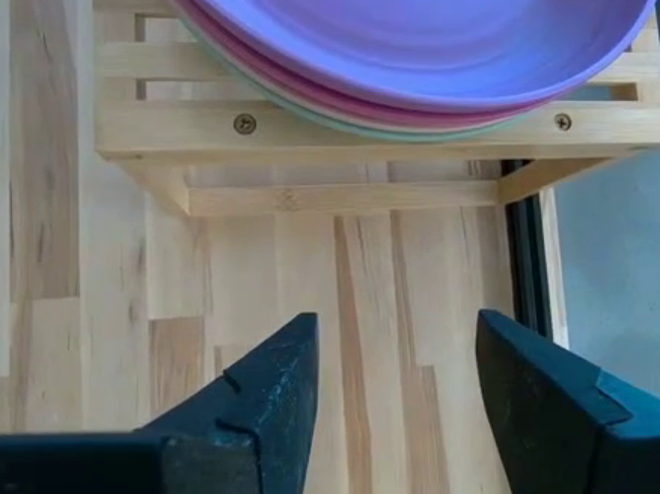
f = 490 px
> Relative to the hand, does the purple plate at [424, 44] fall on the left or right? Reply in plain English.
From the hand's current position, the purple plate at [424, 44] is to the right.
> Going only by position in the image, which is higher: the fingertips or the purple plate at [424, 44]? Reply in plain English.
In the image, the purple plate at [424, 44] appears higher than the fingertips.
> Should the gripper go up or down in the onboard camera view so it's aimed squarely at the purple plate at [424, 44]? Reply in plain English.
For the jaws to point directly at the purple plate at [424, 44], the camera frame direction is up.
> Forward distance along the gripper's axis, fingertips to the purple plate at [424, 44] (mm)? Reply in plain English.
Along where the gripper points, the separation between its tips and the purple plate at [424, 44] is 80 mm.
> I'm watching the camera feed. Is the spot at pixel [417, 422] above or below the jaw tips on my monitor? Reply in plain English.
The spot at pixel [417, 422] appears below the jaw tips in the image.
